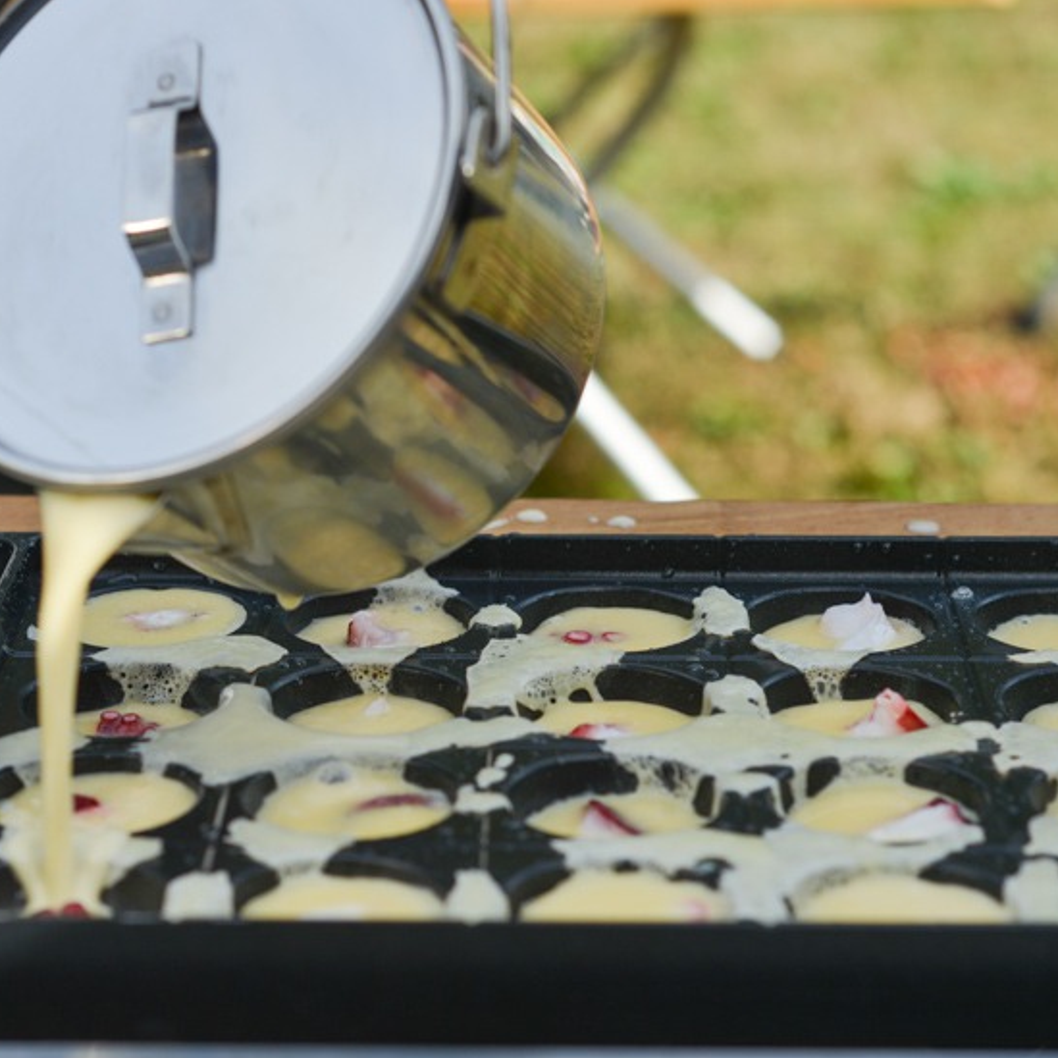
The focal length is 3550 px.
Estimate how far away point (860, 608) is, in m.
0.781
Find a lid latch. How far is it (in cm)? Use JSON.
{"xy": [168, 189], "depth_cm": 64.4}
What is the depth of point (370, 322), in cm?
61.8
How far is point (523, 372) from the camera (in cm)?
67.1
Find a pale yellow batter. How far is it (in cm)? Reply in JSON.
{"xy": [627, 899], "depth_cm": 66.8}
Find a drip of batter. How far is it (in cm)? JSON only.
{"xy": [60, 656], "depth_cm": 67.2}
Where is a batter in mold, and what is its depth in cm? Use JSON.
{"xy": [899, 902], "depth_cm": 66.6}
